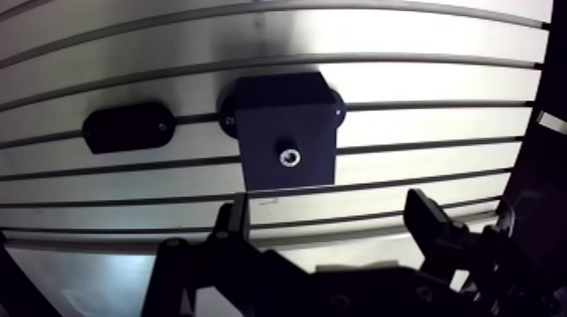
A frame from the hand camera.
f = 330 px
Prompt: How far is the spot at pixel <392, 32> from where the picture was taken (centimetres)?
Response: Approximately 26.0 cm.

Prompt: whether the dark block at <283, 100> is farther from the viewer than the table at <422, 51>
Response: Nope.

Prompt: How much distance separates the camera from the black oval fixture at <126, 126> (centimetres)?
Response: Approximately 28.8 cm.

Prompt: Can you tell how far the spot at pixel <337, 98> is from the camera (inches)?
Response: Approximately 11.5 in.

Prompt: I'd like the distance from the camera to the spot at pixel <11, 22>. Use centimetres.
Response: Approximately 22.7 cm.

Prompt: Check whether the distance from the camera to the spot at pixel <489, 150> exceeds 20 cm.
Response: Yep.

